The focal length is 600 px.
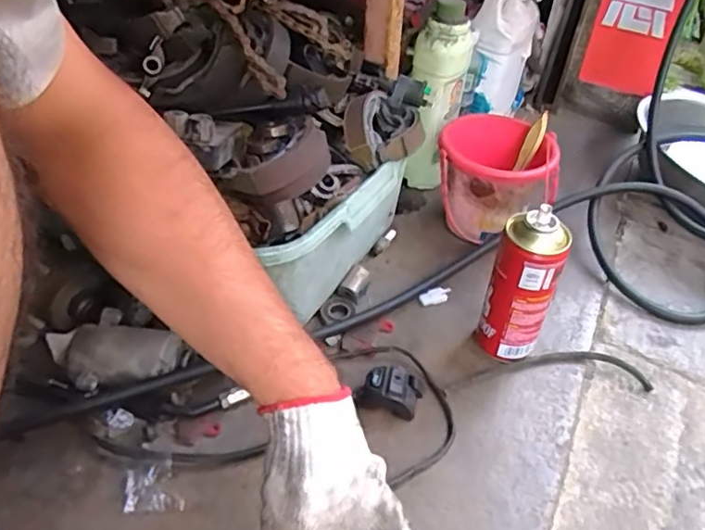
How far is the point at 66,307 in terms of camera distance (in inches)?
25.47

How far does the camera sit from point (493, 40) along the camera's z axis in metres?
0.881

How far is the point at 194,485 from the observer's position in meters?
0.540

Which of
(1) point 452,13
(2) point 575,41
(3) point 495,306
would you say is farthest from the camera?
(2) point 575,41

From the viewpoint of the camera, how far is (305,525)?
333 mm

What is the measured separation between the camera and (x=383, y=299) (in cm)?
70.9

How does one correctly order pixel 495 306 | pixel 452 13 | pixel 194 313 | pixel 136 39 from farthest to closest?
1. pixel 452 13
2. pixel 495 306
3. pixel 136 39
4. pixel 194 313

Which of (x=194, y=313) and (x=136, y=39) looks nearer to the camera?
(x=194, y=313)

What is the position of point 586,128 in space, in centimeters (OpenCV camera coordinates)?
(45.5, -26.5, 111.5)

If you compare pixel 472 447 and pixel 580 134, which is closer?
pixel 472 447

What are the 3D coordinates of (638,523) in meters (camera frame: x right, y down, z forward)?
(0.262, 0.236, 0.543)

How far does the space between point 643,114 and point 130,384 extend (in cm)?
86.2

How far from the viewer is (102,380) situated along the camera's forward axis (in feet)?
1.877

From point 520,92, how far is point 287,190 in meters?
0.680

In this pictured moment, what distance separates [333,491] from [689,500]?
0.410 m

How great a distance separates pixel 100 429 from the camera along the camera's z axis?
0.573m

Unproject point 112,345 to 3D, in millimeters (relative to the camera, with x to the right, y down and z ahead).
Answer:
(-222, 73, 575)

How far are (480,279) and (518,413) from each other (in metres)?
0.192

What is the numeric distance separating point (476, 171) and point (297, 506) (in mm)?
486

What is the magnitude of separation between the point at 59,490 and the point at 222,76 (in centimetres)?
39.4

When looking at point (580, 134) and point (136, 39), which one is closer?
point (136, 39)

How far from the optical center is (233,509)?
524 mm

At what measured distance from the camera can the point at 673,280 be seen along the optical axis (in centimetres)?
79.6
